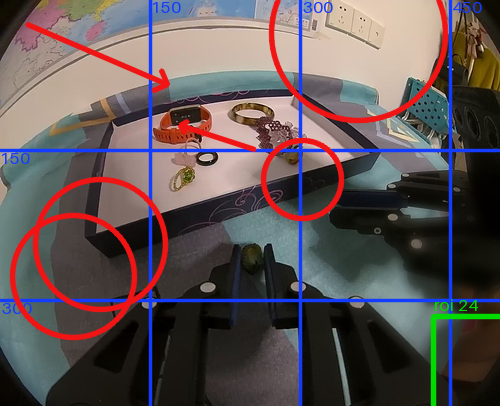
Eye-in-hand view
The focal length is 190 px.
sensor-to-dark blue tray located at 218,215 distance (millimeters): 137
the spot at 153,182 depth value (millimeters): 166
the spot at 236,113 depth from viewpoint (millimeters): 264
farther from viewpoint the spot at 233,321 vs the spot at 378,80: spot at 378,80
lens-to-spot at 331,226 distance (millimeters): 154
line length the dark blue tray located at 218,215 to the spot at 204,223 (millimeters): 12
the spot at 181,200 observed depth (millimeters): 155
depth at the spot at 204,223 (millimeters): 138
